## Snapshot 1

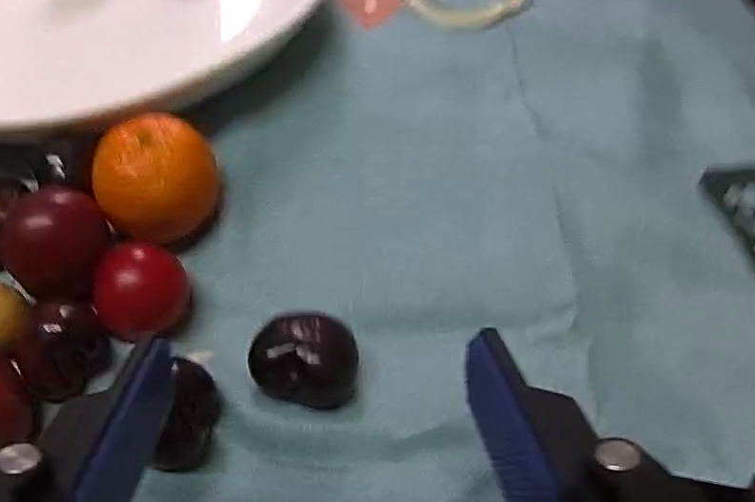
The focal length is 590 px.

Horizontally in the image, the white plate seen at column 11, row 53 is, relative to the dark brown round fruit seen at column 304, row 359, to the left.
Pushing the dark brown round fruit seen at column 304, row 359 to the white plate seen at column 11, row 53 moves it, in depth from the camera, farther
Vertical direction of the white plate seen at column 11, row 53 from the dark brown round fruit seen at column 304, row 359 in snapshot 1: up
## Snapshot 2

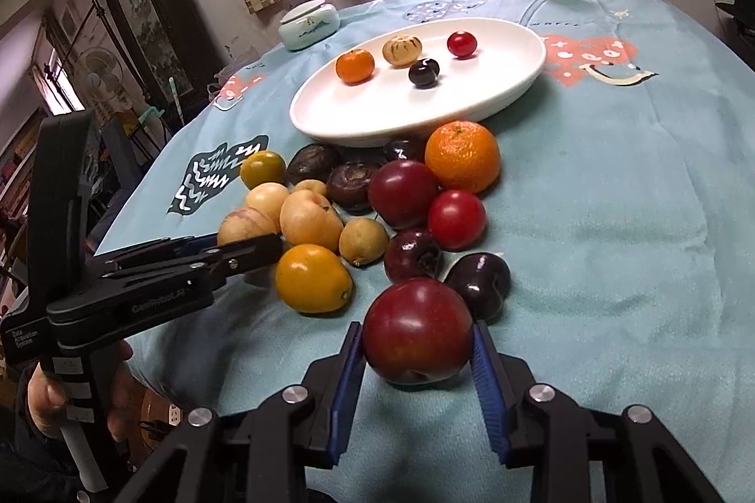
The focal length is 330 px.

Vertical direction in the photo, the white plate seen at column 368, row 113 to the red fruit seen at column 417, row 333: down.
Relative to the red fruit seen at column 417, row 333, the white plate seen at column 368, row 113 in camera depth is farther.
